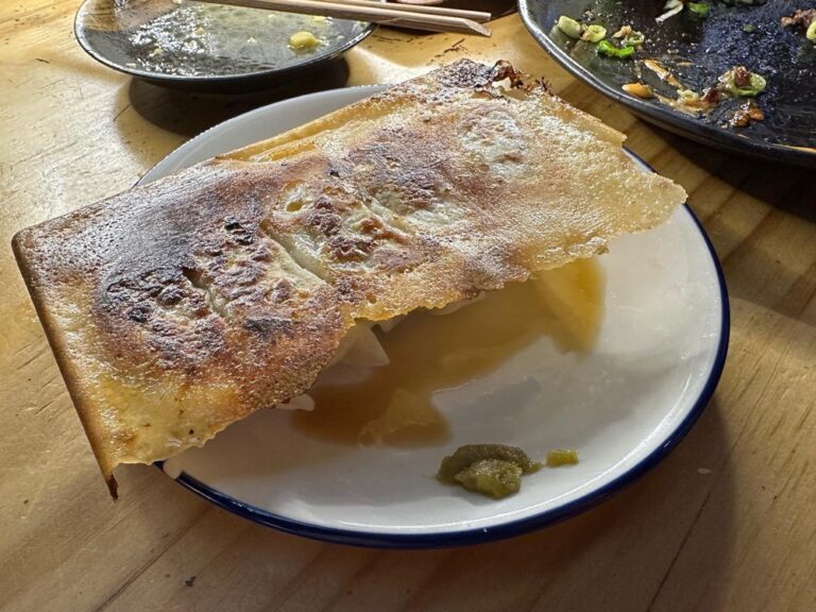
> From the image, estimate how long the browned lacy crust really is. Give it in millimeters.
189mm
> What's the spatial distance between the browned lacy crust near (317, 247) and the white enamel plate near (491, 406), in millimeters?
75mm
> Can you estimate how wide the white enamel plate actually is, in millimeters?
175mm
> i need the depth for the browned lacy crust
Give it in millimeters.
346mm
